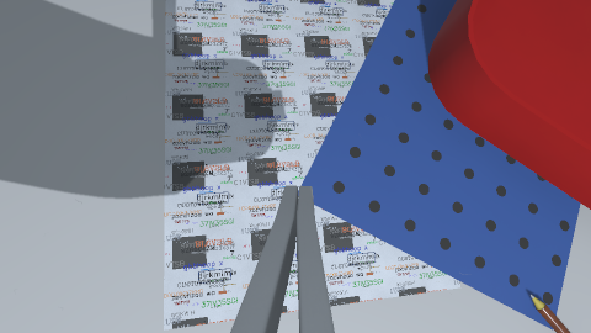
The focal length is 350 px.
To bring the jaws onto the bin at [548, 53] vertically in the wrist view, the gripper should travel 18 mm up.
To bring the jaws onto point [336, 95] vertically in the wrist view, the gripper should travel 4 mm up.
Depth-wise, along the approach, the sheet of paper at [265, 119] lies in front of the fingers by 104 mm.
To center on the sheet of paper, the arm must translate left.
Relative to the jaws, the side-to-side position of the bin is 227 mm to the right.
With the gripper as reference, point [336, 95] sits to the right.
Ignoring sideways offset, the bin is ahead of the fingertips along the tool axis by 205 mm.
